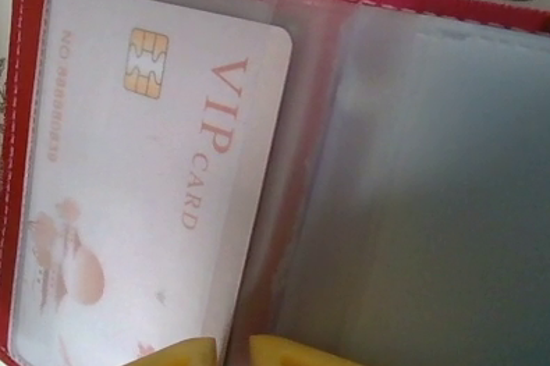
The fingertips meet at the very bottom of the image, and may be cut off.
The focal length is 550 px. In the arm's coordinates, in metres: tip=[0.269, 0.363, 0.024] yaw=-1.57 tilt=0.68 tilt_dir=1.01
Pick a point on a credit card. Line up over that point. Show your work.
Credit card: pixel (146, 198)
Spot straight below the gripper: (263, 340)
Offset right in the picture ≈ -0.025 m
Offset up in the picture ≈ 0.025 m
Picture right, in the arm's axes = (cos(yaw), sin(yaw)) = (cos(-1.57), sin(-1.57)) = (0.001, -1.000)
Picture up, in the arm's axes = (-sin(yaw), cos(yaw)) = (1.000, 0.001)
Move = offset right * picture right + offset up * picture up = -0.025 * (0.001, -1.000) + 0.025 * (1.000, 0.001) = (0.025, 0.025) m
Target = tip + move = (0.269, 0.363) + (0.025, 0.025) = (0.294, 0.388) m
Distance to move = sqrt(0.025^2 + 0.025^2) = 0.035 m
Lined up before the move (within 0.02 m)? 0.035 >= 0.02, so no
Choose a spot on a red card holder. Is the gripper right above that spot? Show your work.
Red card holder: pixel (474, 240)
Spot straight below the gripper: (263, 340)
Offset right in the picture ≈ 0.036 m
Offset up in the picture ≈ 0.024 m
Picture right, in the arm's axes = (cos(yaw), sin(yaw)) = (cos(-1.57), sin(-1.57)) = (0.001, -1.000)
Picture up, in the arm's axes = (-sin(yaw), cos(yaw)) = (1.000, 0.001)
Move = offset right * picture right + offset up * picture up = 0.036 * (0.001, -1.000) + 0.024 * (1.000, 0.001) = (0.024, -0.036) m
Target = tip + move = (0.269, 0.363) + (0.024, -0.036) = (0.293, 0.327) m
Distance to move = sqrt(0.024^2 + (-0.036)^2) = 0.043 m
Lined up (within 0.02 m)? 0.043 >= 0.02, so no
